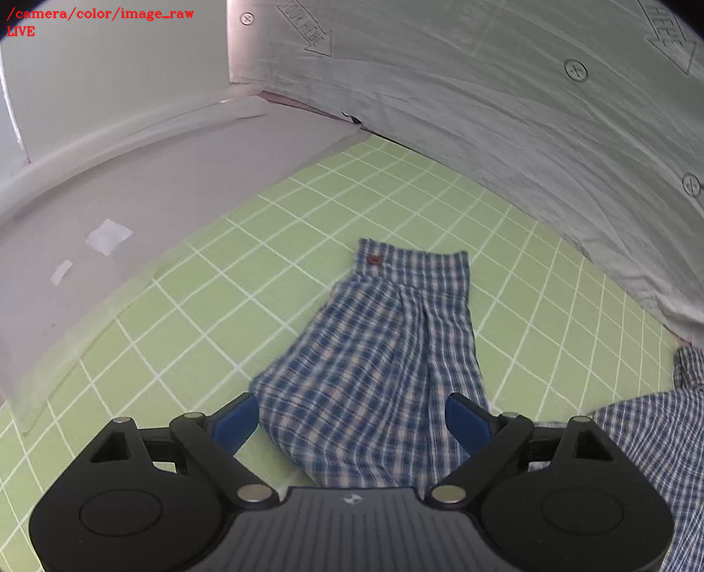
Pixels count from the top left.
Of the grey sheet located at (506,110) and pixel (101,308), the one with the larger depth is the grey sheet located at (506,110).
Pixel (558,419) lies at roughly 21.1 centimeters from the camera.
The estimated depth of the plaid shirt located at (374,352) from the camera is 21.9 centimeters.
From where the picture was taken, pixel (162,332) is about 21.9 centimeters away.
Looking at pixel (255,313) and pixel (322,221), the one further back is pixel (322,221).
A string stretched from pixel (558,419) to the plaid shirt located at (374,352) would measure 15.8 centimeters.
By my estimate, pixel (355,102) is 42.6 centimeters from the camera.
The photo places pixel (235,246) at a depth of 27.4 centimeters.
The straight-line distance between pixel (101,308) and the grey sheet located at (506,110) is 49.3 centimeters.
